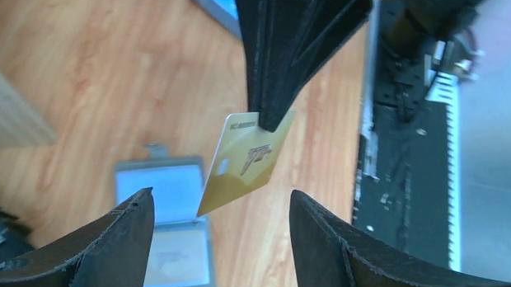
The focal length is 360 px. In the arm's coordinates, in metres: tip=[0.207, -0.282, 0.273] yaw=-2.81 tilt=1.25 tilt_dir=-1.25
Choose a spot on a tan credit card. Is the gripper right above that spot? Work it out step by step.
Tan credit card: pixel (250, 146)
Where the gripper would land: (218, 214)
Gap right in the picture ≈ 0.016 m
Gap up in the picture ≈ 0.033 m
Picture right, in the arm's axes = (cos(yaw), sin(yaw)) = (cos(-2.81), sin(-2.81)) = (-0.946, -0.326)
Picture up, in the arm's axes = (-sin(yaw), cos(yaw)) = (0.326, -0.946)
Move = gap right · picture right + gap up · picture up = 0.016 · (-0.946, -0.326) + 0.033 · (0.326, -0.946) = (-0.004, -0.036) m
Target = tip + move = (0.207, -0.282) + (-0.004, -0.036) = (0.203, -0.318) m
Distance to move = √((-0.004)² + (-0.036)²) = 0.036 m
Lined up (within 0.02 m)? 0.036 ≥ 0.02, so no
